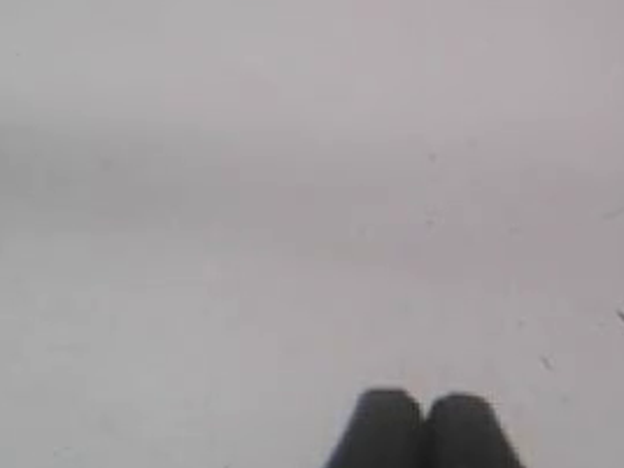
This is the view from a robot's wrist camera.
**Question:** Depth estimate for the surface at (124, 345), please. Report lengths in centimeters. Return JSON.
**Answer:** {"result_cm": 35.8}

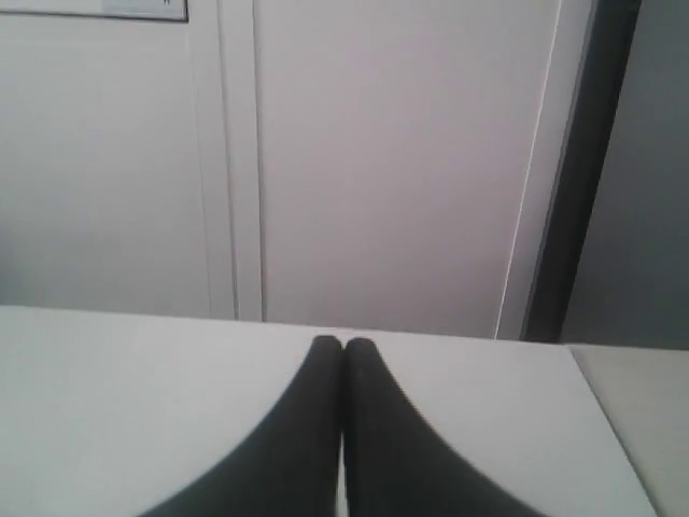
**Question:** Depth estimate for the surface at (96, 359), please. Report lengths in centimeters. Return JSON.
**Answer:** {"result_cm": 64.6}

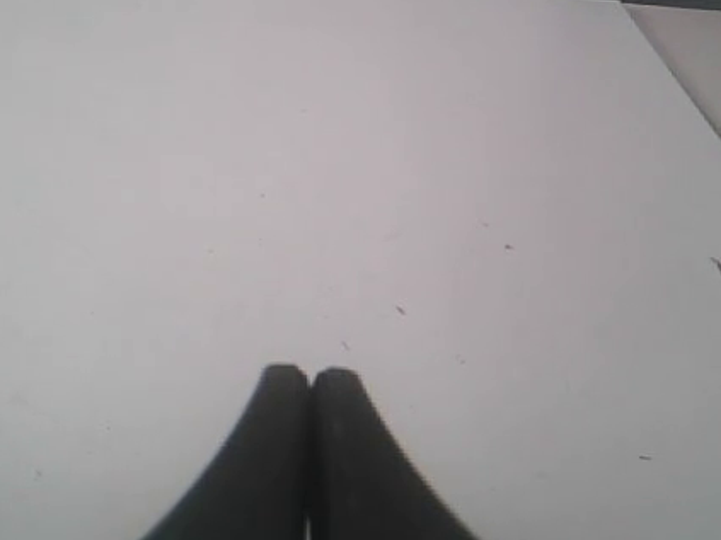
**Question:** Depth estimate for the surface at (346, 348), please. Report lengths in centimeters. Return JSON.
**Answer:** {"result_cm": 35.9}

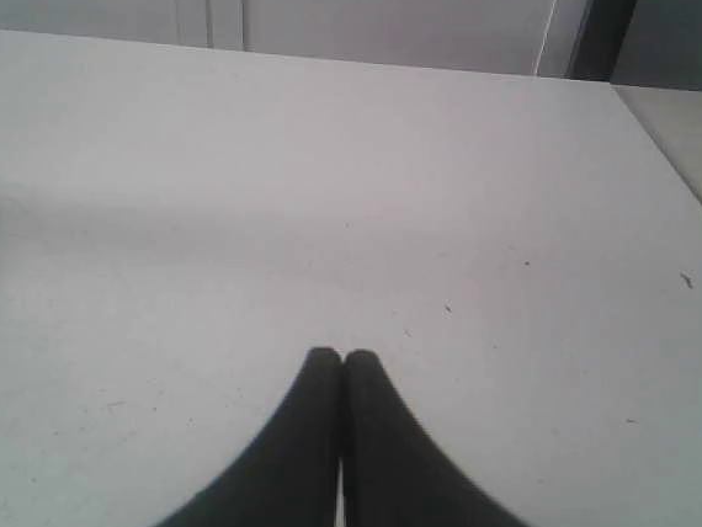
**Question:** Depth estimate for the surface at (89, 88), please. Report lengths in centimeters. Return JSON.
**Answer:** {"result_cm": 58.4}

